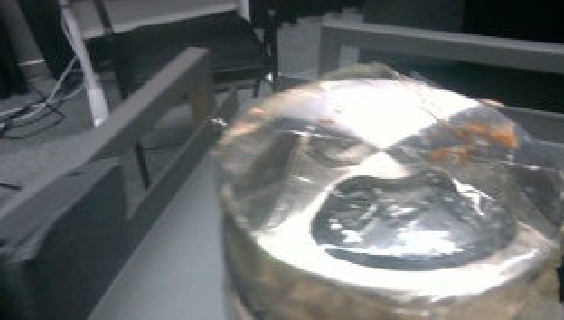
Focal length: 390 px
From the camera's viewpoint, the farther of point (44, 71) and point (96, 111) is point (44, 71).
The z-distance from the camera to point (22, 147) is 1.7 m.
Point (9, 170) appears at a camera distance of 1.5 m.
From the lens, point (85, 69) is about 1.7 m away.
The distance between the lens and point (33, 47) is 2.0 m.
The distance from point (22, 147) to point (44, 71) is 0.7 m.
